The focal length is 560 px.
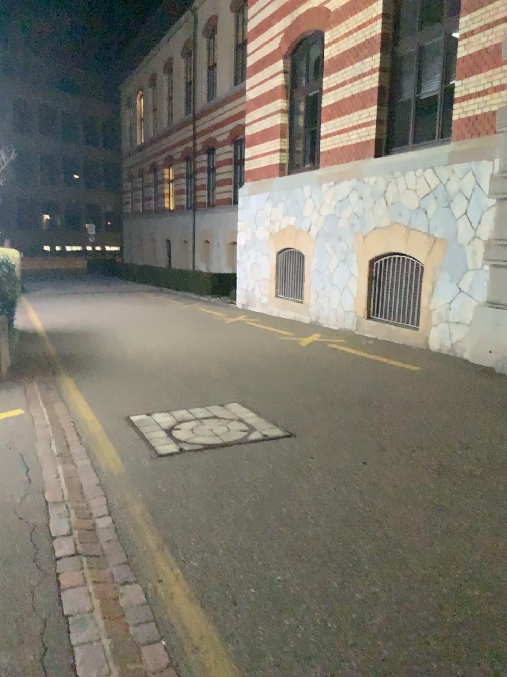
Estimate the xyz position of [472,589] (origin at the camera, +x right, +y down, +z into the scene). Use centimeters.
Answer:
(96, 112, 244)

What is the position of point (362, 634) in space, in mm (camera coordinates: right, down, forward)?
(420, 1165, 2162)

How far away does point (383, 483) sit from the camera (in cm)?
353

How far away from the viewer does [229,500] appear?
3334mm

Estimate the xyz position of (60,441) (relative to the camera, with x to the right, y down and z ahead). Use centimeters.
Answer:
(-145, 83, 424)

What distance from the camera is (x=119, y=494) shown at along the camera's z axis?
3.39 metres

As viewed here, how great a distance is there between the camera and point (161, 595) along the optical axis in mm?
2418

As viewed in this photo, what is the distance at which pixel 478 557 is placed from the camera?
8.83 ft

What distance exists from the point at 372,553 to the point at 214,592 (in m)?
0.81

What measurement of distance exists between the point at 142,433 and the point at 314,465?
1.44 m

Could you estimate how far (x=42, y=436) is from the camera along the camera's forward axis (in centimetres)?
434

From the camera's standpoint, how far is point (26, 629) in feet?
7.04

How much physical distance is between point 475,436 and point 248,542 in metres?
2.29

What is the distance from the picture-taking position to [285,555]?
273cm

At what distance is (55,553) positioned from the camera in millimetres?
2689

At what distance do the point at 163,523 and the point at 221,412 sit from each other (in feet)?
6.50

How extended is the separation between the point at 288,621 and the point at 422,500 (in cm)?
137
